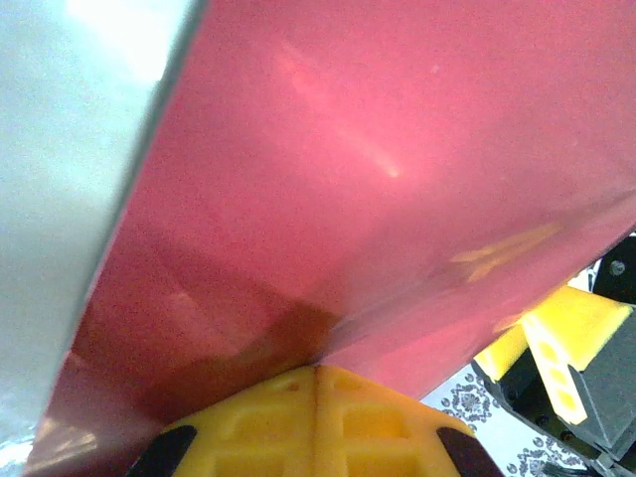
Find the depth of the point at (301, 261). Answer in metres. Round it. 0.07
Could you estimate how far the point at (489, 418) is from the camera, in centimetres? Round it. 65
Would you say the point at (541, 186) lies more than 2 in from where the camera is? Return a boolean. true
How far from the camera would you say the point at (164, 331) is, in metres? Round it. 0.06
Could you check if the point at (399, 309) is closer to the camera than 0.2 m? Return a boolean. true
